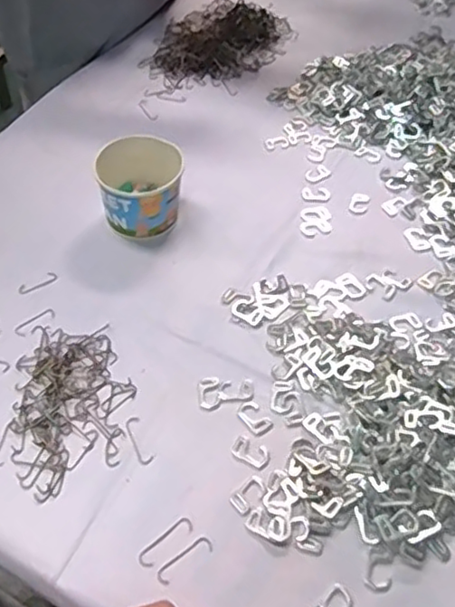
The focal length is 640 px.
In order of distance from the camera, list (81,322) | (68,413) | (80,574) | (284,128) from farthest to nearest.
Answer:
(284,128), (81,322), (68,413), (80,574)

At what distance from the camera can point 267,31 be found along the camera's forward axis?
36.72 inches

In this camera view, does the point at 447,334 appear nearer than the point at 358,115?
Yes

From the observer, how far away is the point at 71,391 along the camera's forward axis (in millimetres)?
563

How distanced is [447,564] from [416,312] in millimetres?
234

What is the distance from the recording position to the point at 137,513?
501mm

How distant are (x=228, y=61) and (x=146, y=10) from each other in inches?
6.12

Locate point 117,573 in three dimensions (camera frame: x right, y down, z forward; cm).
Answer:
(-8.3, 19.8, 47.3)

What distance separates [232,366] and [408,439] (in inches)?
6.40

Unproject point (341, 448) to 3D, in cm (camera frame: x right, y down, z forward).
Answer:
(9.2, 11.7, 53.2)

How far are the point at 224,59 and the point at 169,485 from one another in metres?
0.628

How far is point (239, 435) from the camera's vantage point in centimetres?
54.6

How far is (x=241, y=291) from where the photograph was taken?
63.9 cm

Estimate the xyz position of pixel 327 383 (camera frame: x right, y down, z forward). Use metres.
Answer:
(0.088, 0.070, 0.577)

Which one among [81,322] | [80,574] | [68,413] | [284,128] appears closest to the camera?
[80,574]

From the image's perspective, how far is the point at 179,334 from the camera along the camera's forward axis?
0.609 metres

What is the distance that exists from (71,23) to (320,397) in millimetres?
644

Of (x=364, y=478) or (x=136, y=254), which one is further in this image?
(x=136, y=254)

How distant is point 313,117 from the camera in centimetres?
82.5

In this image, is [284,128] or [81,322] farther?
[284,128]

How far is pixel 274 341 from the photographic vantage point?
1.993 feet

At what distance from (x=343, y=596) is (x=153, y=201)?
15.16 inches

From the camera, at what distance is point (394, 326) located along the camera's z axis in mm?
623
